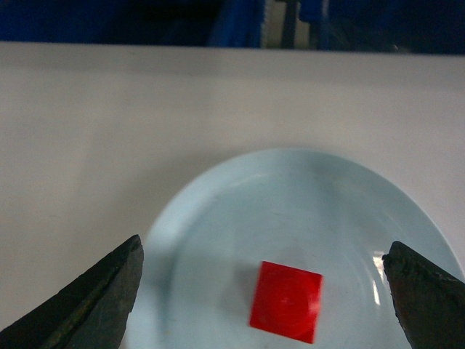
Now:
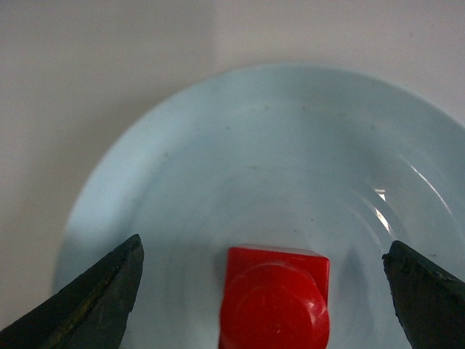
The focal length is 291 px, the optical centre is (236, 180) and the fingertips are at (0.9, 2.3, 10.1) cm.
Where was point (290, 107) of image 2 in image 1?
[306, 176]
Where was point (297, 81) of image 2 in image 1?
[313, 160]
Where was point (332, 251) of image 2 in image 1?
[326, 279]
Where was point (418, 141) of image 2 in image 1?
[392, 212]
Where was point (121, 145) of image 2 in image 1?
[189, 187]
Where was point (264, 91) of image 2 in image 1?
[290, 164]
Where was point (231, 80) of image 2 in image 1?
[268, 154]
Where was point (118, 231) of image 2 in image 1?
[176, 247]
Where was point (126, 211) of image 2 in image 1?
[183, 233]
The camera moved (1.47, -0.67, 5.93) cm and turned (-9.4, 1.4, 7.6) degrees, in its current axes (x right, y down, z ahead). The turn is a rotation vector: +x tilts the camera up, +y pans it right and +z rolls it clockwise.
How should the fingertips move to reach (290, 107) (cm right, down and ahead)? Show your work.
Same point in image 1: (306, 176)
Lens distortion: small
Without the rotation = (306, 176) rotated by (9.4, -1.4, -7.6) degrees = (295, 119)
Shift in y = 119 - 107 = 12 px
Pixels from centre = 119 - 180 = -61 px
Depth = (focal length * move down - pixels from centre * move ahead) / shift = (291 * (-0.67) - (-61) * 5.93) / 12 = (-194.97 - (-361.73)) / 12 = 166.76 / 12 = 13.9 cm
Right of the camera = (x - centre x) * depth / focal length = (290 - 236) * 13.9 / 291 = 2.6 cm
Down from the camera = (y - centre y) * depth / focal length = (107 - 180) * 13.9 / 291 = -3.5 cm
From the fingertips = (right, down, depth) - fingertips = (2.6, -3.5, 13.9) - (0.9, 2.3, 10.1) = (1.7, -5.8, 3.8) cm
Between the fingers? no
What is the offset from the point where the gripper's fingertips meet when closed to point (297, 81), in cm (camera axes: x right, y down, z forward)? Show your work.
Same point in image 1: (313, 160)
Lens distortion: small
Without the rotation = (313, 160) rotated by (9.4, -1.4, -7.6) degrees = (301, 102)
Shift in y = 102 - 81 = 21 px
Pixels from centre = 102 - 180 = -78 px
Depth = (focal length * move down - pixels from centre * move ahead) / shift = (291 * (-0.67) - (-78) * 5.93) / 21 = (-194.97 - (-462.54)) / 21 = 267.57 / 21 = 12.7 cm
Right of the camera = (x - centre x) * depth / focal length = (297 - 236) * 12.7 / 291 = 2.7 cm
Down from the camera = (y - centre y) * depth / focal length = (81 - 180) * 12.7 / 291 = -4.3 cm
From the fingertips = (right, down, depth) - fingertips = (2.7, -4.3, 12.7) - (0.9, 2.3, 10.1) = (1.8, -6.6, 2.6) cm
Between the fingers? no
